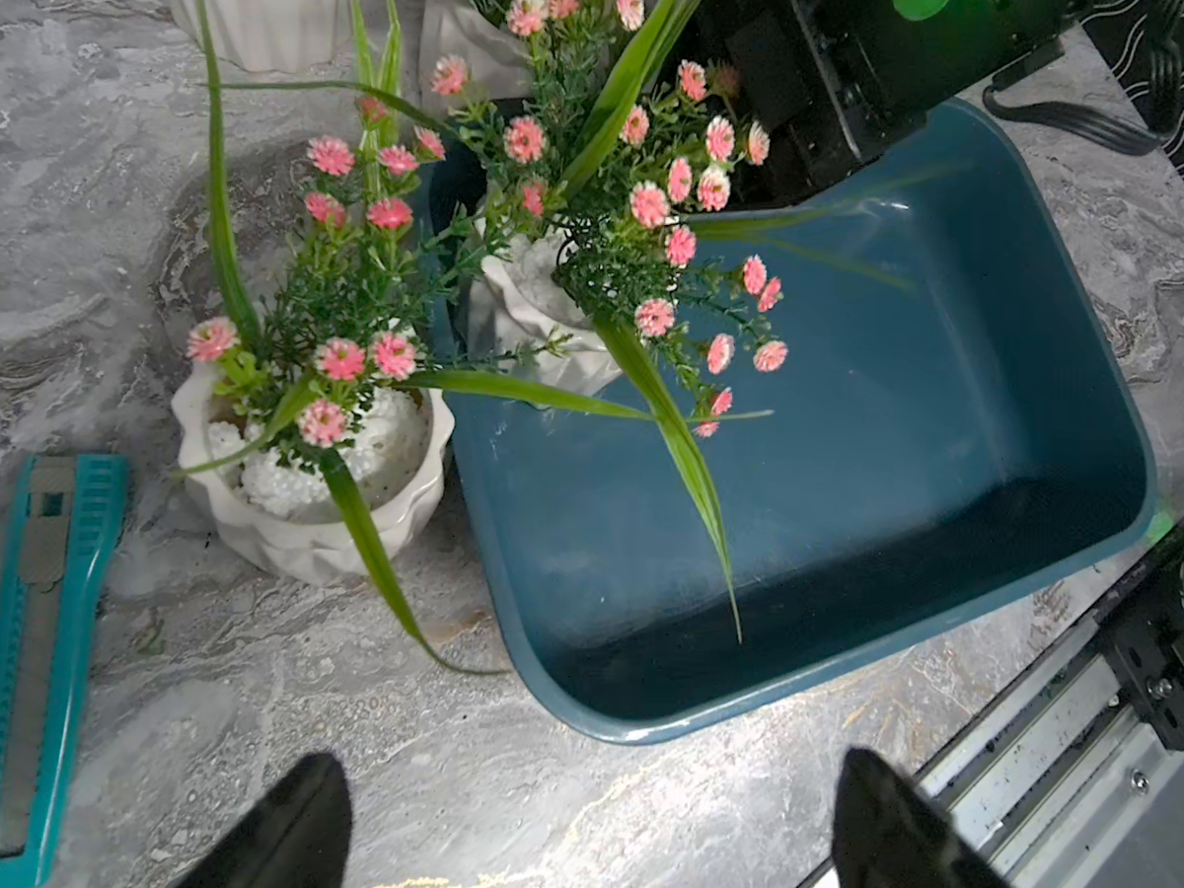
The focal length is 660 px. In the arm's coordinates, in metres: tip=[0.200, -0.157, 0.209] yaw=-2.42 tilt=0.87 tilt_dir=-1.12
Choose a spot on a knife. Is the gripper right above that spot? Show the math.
Knife: pixel (39, 683)
Where the gripper would land: (448, 730)
Gap right in the image ~ -0.141 m
Gap up in the image ~ 0.016 m
Image right, in the arm's axes = (cos(yaw), sin(yaw)) = (cos(-2.42), sin(-2.42)) = (-0.751, -0.661)
Image up, in the arm's axes = (-sin(yaw), cos(yaw)) = (0.661, -0.751)
Move = gap right * image right + gap up * image up = -0.141 * (-0.751, -0.661) + 0.016 * (0.661, -0.751) = (0.116, 0.081) m
Goal = tip + move = (0.200, -0.157) + (0.116, 0.081) = (0.316, -0.076) m
Length of the move = sqrt(0.116**2 + 0.081**2) = 0.141 m
Lined up (within 0.02 m)? 0.141 >= 0.02, so no
